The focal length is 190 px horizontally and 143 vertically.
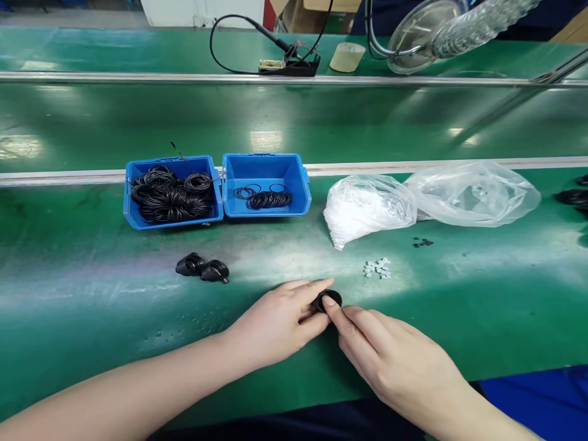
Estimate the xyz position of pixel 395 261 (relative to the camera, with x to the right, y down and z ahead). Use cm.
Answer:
(14.7, 8.1, 32.9)

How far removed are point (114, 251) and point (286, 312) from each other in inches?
10.10

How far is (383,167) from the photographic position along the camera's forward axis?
43.1cm

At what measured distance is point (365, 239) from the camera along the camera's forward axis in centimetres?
34.0

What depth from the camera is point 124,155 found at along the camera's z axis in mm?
1139

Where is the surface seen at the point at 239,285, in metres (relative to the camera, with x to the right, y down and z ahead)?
(-0.074, 0.116, 0.251)

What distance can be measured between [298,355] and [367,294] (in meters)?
0.13

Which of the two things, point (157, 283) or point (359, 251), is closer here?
point (157, 283)

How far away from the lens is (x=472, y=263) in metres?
0.36

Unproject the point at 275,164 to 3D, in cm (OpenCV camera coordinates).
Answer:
(-3.2, -12.3, 32.2)

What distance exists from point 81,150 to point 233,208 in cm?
172.8

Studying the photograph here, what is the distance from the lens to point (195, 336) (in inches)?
8.25

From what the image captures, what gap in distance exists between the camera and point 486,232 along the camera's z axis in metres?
0.41

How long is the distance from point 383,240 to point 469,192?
197mm

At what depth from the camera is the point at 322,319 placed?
0.23m

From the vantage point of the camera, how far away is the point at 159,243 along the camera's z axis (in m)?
0.25

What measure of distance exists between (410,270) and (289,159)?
0.29m

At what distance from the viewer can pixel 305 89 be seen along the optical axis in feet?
2.00

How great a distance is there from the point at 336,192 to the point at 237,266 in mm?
198
